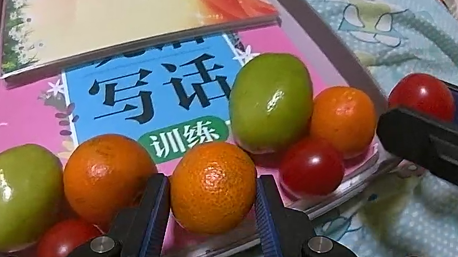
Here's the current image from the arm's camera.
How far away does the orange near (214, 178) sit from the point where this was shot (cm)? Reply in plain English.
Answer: The z-distance from the camera to the orange near (214, 178) is 11.1 cm.
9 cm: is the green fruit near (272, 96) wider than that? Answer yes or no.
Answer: no
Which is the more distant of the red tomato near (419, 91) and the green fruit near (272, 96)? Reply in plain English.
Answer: In this photo, of the red tomato near (419, 91) and the green fruit near (272, 96), the more distant one is the green fruit.
